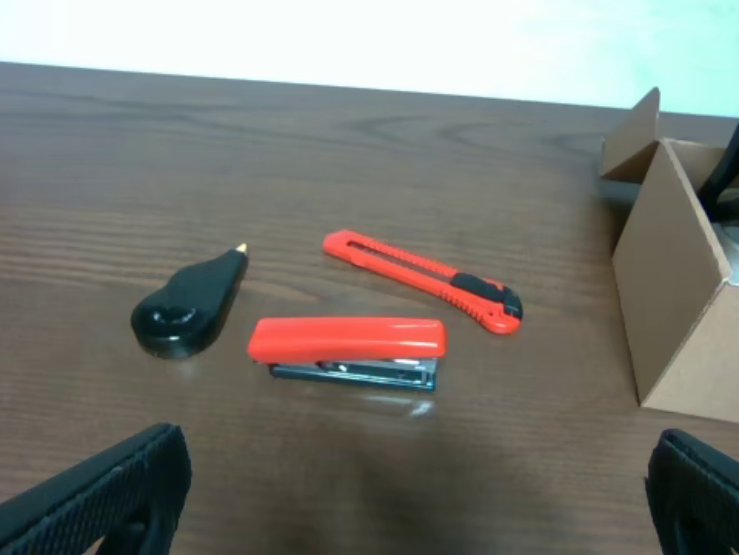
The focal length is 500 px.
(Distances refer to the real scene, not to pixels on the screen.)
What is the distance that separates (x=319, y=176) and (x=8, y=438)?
280mm

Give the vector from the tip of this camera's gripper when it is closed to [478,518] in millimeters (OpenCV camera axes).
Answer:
(42, 77, 130)

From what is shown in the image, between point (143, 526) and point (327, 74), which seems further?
point (327, 74)

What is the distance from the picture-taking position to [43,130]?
493 mm

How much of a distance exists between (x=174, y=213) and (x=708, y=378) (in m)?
0.372

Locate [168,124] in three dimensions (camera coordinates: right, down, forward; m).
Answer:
(-0.195, -0.150, 0.508)

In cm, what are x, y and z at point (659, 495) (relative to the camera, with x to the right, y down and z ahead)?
(5.4, 4.0, 8.7)

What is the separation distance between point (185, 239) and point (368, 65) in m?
0.323

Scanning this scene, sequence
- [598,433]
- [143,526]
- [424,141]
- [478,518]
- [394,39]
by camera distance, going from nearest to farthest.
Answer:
[143,526], [478,518], [598,433], [424,141], [394,39]

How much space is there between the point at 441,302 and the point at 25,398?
236mm

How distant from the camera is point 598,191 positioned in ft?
1.415

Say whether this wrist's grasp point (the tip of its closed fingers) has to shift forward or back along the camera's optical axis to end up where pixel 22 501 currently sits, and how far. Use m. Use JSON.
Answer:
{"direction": "back", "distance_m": 0.027}

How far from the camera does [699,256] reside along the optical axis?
22.1 cm

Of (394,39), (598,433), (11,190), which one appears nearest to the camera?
(598,433)

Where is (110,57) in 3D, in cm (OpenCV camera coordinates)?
(-29.6, -25.2, 60.0)

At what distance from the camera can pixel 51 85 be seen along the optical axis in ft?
1.860

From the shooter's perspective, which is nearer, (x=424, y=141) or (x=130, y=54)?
(x=424, y=141)

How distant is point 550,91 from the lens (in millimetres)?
572

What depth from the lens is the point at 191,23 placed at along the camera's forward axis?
1.856 ft

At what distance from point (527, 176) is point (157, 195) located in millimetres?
316

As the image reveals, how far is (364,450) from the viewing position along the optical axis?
0.251 meters

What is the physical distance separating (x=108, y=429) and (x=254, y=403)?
7.1 cm

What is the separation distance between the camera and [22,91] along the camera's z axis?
555 millimetres

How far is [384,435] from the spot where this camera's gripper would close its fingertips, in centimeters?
16.9

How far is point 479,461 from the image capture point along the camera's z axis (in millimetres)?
245

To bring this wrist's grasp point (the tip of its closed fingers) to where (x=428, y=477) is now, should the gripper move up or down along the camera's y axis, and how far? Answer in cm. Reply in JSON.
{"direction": "down", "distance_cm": 6.3}
